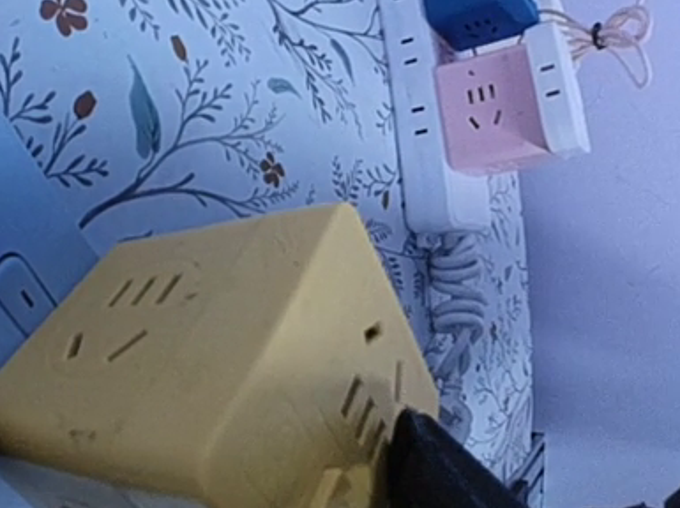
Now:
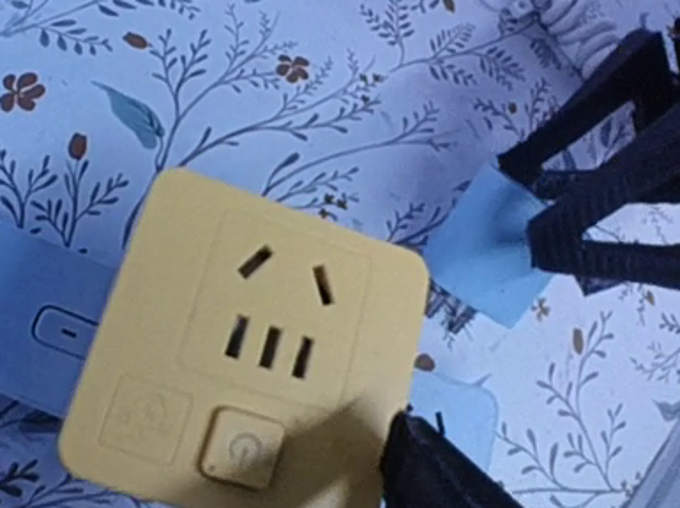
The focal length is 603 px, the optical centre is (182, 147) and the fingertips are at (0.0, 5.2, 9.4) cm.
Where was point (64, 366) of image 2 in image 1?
[3, 334]
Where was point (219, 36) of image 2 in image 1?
[238, 99]
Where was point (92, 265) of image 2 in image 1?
[77, 238]
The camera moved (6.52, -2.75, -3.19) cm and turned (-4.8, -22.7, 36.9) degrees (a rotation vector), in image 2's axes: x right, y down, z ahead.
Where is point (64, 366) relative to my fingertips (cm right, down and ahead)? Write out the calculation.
Match in image 1: (3, 334)
Lens distortion: noticeable, but triangulation still works here
With the camera's turn undone = (3, 334) rotated by (4.8, 22.7, -36.9) degrees = (361, 276)
Disparity in x = 361 - 64 = 297 px
Pixels from centre = 361 - 182 = 179 px
Depth = (focal length * move right - pixels from centre * move ahead) / disparity = (603 * 6.52 - 179 * (-3.19)) / 297 = (3931.56 - (-571.01)) / 297 = 4502.57 / 297 = 15.2 cm
Right of the camera ~ -3.2 cm
Down from the camera ~ 5.8 cm
Offset = (right, down, depth) - fingertips = (-3.2, 5.8, 15.2) - (0.0, 5.2, 9.4) = (-3.2, 0.6, 5.8) cm
Is that point where the fingertips would close? no
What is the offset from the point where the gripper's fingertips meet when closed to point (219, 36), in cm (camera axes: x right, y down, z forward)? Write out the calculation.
Match in image 1: (238, 99)
Lens distortion: small
With the camera's turn undone = (238, 99) rotated by (4.8, 22.7, -36.9) degrees = (421, -66)
Disparity in x = 421 - 219 = 202 px
Pixels from centre = 421 - 182 = 239 px
Depth = (focal length * move right - pixels from centre * move ahead) / disparity = (603 * 6.52 - 239 * (-3.19)) / 202 = (3931.56 - (-762.41)) / 202 = 4693.97 / 202 = 23.2 cm
Right of the camera = (x - centre x) * depth / focal length = (219 - 182) * 23.2 / 603 = 1.4 cm
Down from the camera = (y - centre y) * depth / focal length = (36 - 147) * 23.2 / 603 = -4.3 cm
Offset = (right, down, depth) - fingertips = (1.4, -4.3, 23.2) - (0.0, 5.2, 9.4) = (1.4, -9.5, 13.8) cm
Is that point where the fingertips would close? no
